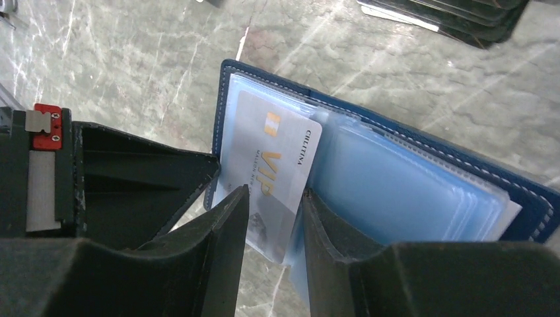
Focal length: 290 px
Answer left or right: which side of the holder near (528, 201) is the hand on in the photo?
Answer:
left
Tell me: is the holder near (528, 201) closer to or farther from the camera than the card near (274, 165)?
Answer:
closer
Going by the photo, to move the holder near (528, 201) to where the card near (274, 165) is, would you go right or left?
Answer:
left
